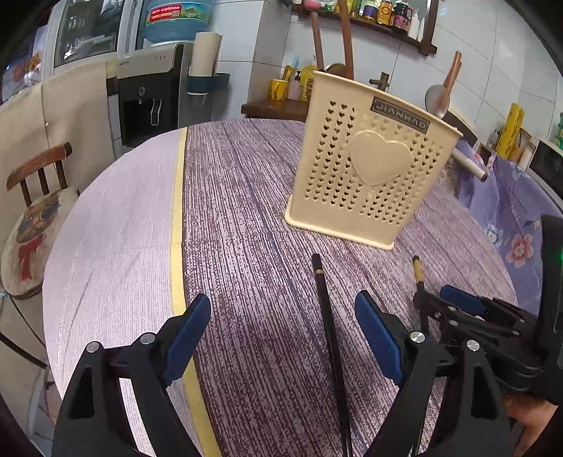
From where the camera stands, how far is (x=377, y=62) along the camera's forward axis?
764mm

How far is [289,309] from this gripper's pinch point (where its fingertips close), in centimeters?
3.6

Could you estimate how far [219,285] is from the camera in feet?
0.533

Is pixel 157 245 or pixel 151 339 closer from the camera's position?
pixel 151 339

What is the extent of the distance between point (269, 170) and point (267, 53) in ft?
2.625

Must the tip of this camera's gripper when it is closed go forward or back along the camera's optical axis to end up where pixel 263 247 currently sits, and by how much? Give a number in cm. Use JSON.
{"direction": "forward", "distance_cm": 6.9}

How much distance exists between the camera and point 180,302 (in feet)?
0.472

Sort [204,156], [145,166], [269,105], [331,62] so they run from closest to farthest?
[145,166] < [204,156] < [269,105] < [331,62]

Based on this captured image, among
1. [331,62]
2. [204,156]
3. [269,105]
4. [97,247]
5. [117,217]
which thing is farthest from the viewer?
[331,62]

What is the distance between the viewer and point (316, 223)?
0.224 meters

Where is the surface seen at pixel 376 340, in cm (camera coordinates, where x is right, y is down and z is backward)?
(4.3, 4.7, -8.3)

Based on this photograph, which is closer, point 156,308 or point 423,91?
point 156,308

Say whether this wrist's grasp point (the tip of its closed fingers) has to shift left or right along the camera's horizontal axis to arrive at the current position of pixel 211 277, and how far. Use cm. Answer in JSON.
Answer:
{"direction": "left", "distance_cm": 5.7}

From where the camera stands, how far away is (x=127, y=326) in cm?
11.8

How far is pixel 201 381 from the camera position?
0.351 ft

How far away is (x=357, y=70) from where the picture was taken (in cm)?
83.1

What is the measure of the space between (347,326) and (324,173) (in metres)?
0.133

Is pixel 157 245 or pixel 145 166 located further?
pixel 145 166

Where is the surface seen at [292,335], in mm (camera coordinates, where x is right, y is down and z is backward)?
(8, 71, -143)

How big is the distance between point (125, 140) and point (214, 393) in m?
0.971

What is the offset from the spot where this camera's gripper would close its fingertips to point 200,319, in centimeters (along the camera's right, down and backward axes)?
(-4.1, 0.7, 3.3)

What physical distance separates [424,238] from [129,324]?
0.350 m

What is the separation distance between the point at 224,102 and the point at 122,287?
2.886 ft

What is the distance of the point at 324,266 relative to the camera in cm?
19.5

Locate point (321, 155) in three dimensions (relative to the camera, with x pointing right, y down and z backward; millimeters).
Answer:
(33, -68, -172)

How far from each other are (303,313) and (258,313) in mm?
35

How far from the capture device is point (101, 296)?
126 millimetres
